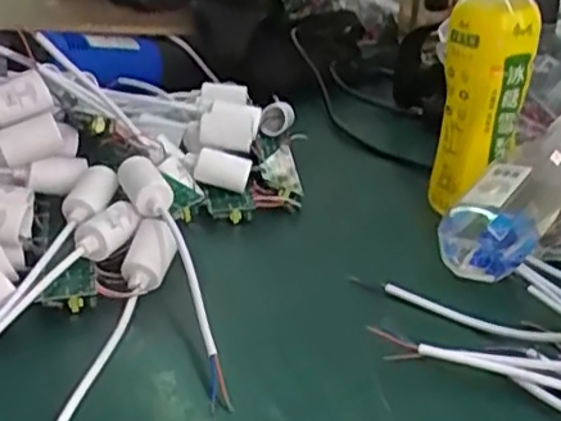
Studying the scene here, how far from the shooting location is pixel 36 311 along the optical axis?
45.2 cm

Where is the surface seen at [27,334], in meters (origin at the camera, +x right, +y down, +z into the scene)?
(-0.148, 0.072, 0.435)

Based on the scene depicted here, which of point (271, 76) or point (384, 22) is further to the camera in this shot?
point (384, 22)

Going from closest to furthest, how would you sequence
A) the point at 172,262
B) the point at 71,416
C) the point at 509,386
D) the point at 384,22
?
the point at 71,416 → the point at 509,386 → the point at 172,262 → the point at 384,22

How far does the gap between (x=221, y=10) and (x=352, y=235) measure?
0.317 m

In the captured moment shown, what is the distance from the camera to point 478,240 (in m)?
0.523

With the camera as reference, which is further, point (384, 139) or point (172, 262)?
point (384, 139)

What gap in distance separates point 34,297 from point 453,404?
9.97 inches

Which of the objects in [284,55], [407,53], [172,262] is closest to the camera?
[172,262]

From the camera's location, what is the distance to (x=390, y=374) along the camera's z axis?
42.7cm

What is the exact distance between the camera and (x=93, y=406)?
1.304ft

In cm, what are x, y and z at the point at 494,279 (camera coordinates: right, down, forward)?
(14.3, 4.6, 50.7)

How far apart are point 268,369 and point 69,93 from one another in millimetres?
298

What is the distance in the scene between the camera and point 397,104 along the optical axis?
842 millimetres

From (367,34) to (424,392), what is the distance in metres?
0.714

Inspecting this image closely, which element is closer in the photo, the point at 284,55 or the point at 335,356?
the point at 335,356

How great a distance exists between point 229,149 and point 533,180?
9.23 inches

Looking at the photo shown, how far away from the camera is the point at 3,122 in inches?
21.84

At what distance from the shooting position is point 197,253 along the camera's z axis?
0.552m

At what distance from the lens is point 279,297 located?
1.649ft

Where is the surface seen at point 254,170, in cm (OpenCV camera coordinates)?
(-2.0, -3.2, 59.9)

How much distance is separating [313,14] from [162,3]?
0.230m

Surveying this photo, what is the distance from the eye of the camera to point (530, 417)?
1.338 feet
